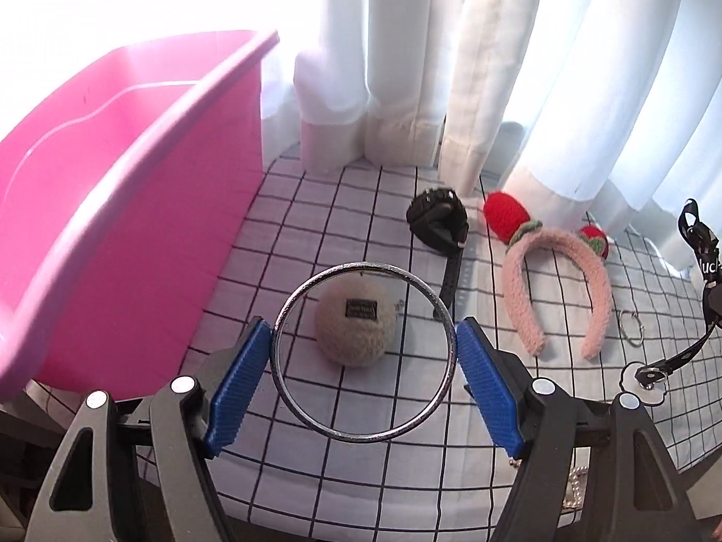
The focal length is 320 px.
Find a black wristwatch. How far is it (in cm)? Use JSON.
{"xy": [449, 217], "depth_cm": 34.1}
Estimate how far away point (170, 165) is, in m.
0.162
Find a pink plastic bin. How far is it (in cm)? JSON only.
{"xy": [89, 239], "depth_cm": 9.6}
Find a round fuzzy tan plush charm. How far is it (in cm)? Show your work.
Pixel: (356, 310)
Edges: (315, 320), (395, 320)
Size in pixels = 395 - 315 = 80 px
Real size ~ 6.3 cm
Distance = focal length * real size / size in pixels = 320 * 6.3 / 80 = 25.2 cm
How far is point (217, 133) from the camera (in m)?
0.215
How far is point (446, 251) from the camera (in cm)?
32.2
